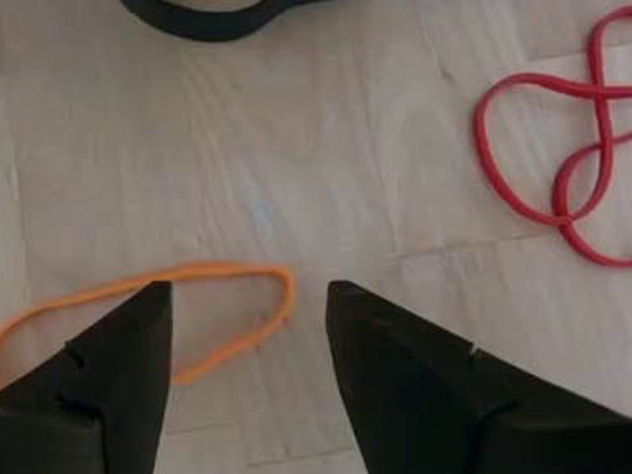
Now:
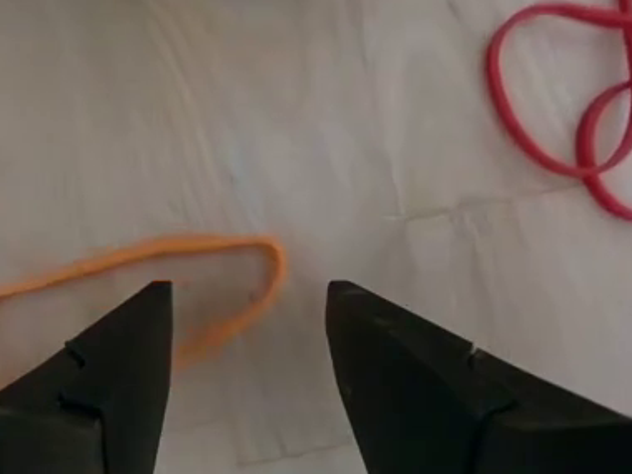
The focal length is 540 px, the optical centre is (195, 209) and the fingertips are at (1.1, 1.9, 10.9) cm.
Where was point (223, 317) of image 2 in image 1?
[239, 334]
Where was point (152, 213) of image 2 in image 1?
[180, 242]
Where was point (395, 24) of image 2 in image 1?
[396, 88]
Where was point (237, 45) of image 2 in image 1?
[259, 102]
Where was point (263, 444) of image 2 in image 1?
[270, 447]
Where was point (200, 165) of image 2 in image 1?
[223, 202]
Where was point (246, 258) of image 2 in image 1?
[261, 285]
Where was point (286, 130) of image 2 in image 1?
[299, 175]
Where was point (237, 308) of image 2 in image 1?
[251, 327]
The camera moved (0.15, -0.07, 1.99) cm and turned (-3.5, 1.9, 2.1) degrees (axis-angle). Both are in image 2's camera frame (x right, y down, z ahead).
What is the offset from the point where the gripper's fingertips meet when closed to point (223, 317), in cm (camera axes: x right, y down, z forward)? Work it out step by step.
Match in image 1: (239, 334)
Lens distortion: small
With the camera's turn undone = (239, 334) rotated by (3.5, -1.9, -2.1) degrees = (224, 298)
Shift in y = 298 − 317 = -19 px
Pixels from centre = 298 − 209 = 89 px
Depth = (focal length × move down − pixels from centre × move ahead) ÷ shift = (540 × (-0.07) − 89 × 1.99) ÷ (-19) = (-37.8 − 177.11) ÷ (-19) = -214.91 ÷ (-19) = 11.3 cm
Right of the camera = (x − centre x) × depth ÷ focal length = (223 − 195) × 11.3 ÷ 540 = 0.6 cm
Down from the camera = (y − centre y) × depth ÷ focal length = (317 − 209) × 11.3 ÷ 540 = 2.3 cm
Offset = (right, down, depth) − fingertips = (0.6, 2.3, 11.3) − (1.1, 1.9, 10.9) = (-0.5, 0.4, 0.4) cm
Between the fingers? yes
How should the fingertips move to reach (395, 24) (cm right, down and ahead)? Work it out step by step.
Match in image 1: (396, 88)
Lens distortion: small
With the camera's turn undone = (396, 88) rotated by (3.5, -1.9, -2.1) degrees = (374, 47)
Shift in y = 47 − 24 = 23 px
Pixels from centre = 47 − 209 = -162 px
Depth = (focal length × move down − pixels from centre × move ahead) ÷ shift = (540 × (-0.07) − (-162) × 1.99) ÷ 23 = (-37.8 − (-322.38)) ÷ 23 = 284.58 ÷ 23 = 12.4 cm
Right of the camera = (x − centre x) × depth ÷ focal length = (395 − 195) × 12.4 ÷ 540 = 4.6 cm
Down from the camera = (y − centre y) × depth ÷ focal length = (24 − 209) × 12.4 ÷ 540 = -4.2 cm
Offset = (right, down, depth) − fingertips = (4.6, -4.2, 12.4) − (1.1, 1.9, 10.9) = (3.5, -6.1, 1.5) cm
Between the fingers? no
